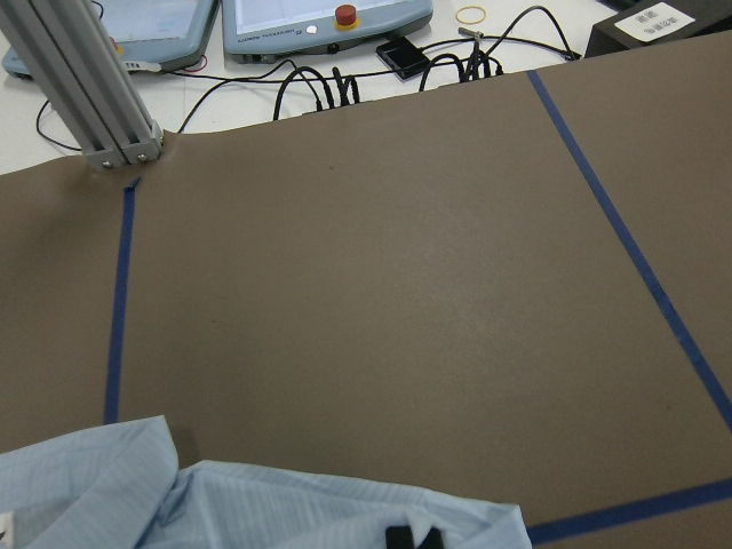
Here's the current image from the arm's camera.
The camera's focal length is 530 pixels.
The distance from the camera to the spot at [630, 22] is 62.3 cm.
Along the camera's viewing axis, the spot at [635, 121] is 48.2 cm out.
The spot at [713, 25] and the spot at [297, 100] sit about 50.3 cm from each other.
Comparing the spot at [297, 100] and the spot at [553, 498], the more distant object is the spot at [297, 100].
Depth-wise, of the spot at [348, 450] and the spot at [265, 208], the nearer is the spot at [348, 450].
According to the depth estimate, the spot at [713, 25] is 60.7 cm from the camera.
